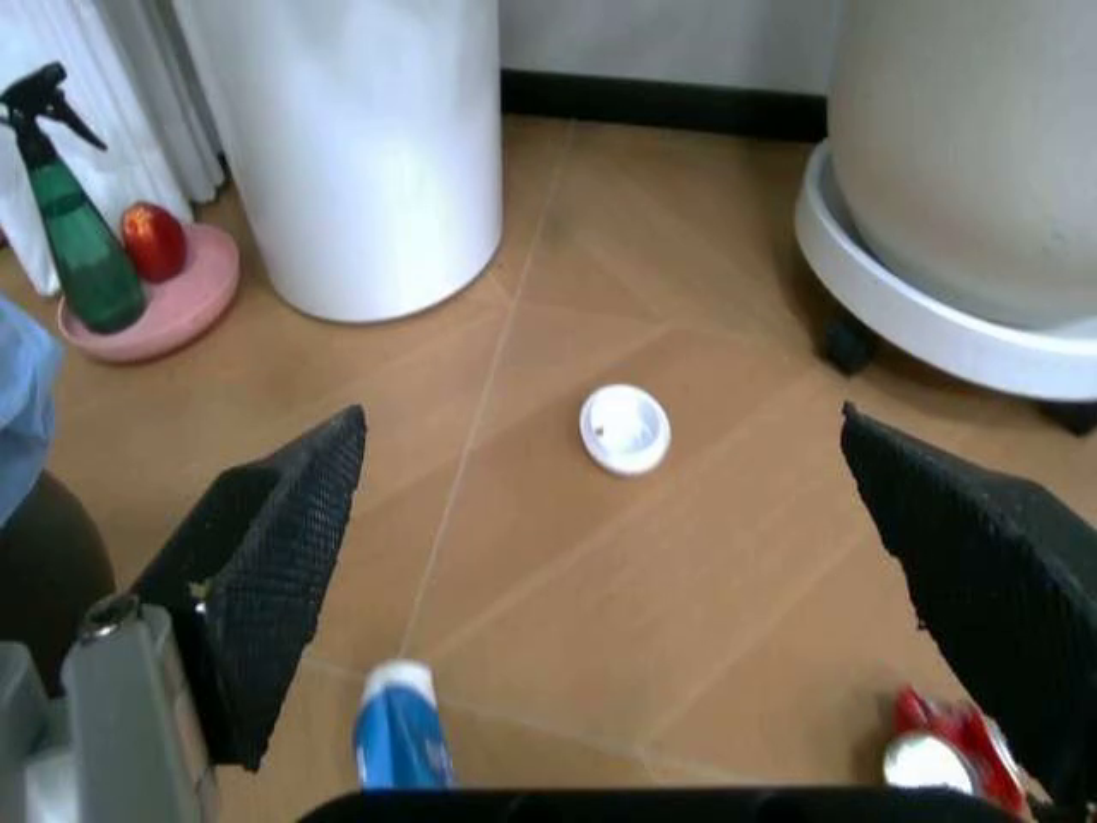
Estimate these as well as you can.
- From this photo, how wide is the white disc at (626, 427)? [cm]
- 9.4 cm.
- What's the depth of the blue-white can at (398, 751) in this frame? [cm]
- 36.3 cm.
